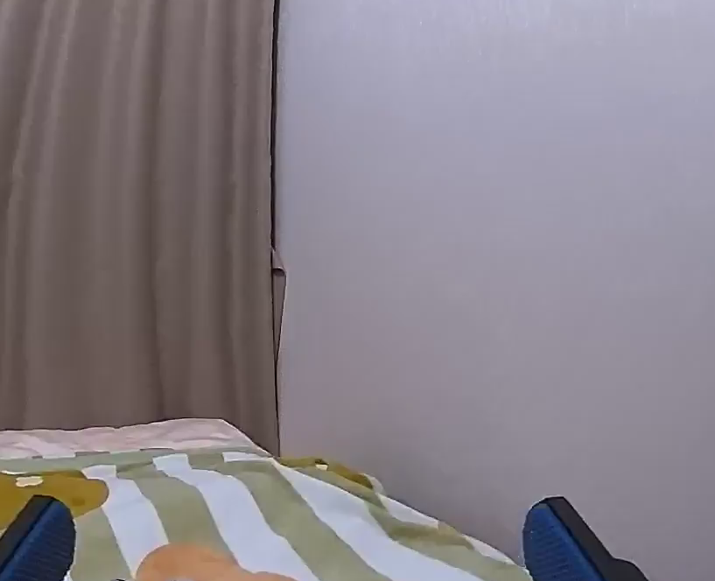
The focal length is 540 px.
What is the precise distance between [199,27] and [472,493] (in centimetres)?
121.8

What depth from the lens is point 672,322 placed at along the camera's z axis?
1.986ft

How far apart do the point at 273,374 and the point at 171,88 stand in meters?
0.74

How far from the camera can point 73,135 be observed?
103.8 cm

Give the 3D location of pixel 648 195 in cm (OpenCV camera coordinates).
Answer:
(38.7, -13.3, 63.2)

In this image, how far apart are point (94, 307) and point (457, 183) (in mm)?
792

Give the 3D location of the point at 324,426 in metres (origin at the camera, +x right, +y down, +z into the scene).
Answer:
(-0.071, 0.298, 1.155)

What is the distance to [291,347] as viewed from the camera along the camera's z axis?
4.131ft

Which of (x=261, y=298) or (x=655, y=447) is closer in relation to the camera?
(x=655, y=447)

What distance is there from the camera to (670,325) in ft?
1.99

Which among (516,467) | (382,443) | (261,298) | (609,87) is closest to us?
(609,87)

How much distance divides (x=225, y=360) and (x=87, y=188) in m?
0.52

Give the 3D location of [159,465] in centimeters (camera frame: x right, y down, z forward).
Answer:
(-31.2, 27.5, 78.1)

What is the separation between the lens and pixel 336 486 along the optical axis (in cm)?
74.2

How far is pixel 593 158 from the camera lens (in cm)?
69.8

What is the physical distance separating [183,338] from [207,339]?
0.198 ft

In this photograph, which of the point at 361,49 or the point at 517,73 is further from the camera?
the point at 361,49

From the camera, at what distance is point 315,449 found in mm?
1172

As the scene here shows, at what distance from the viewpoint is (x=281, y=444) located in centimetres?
127.9

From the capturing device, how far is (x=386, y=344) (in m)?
1.01

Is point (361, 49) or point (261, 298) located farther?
point (261, 298)

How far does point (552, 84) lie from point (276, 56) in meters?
0.84

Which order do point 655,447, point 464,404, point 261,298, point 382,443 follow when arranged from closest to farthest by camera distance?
point 655,447 < point 464,404 < point 382,443 < point 261,298
